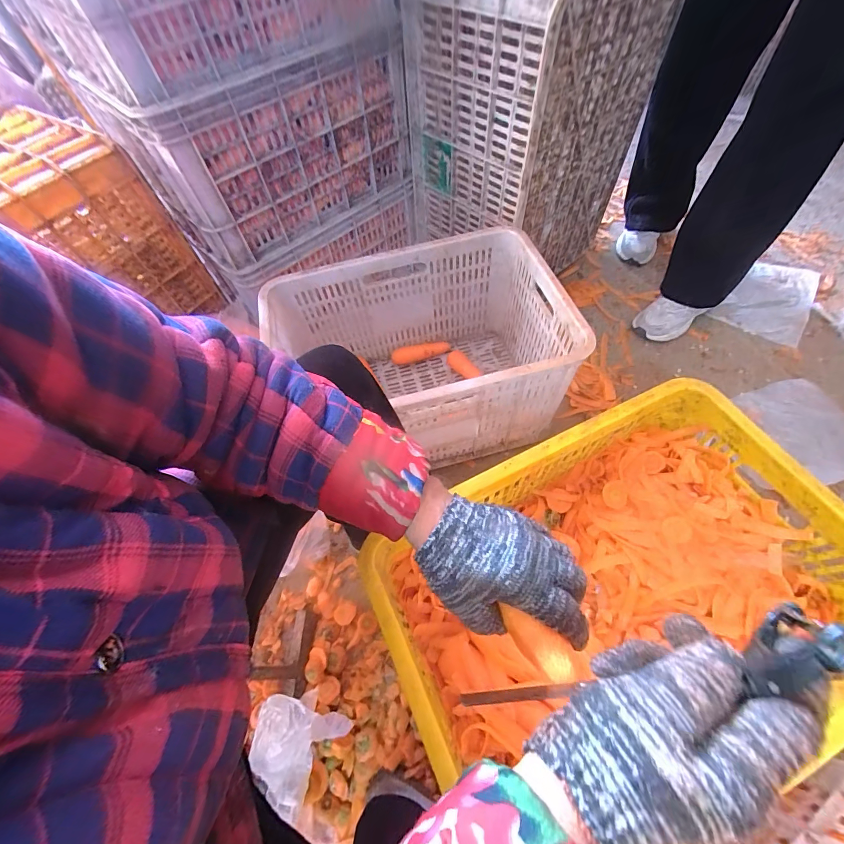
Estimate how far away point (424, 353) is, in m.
0.915
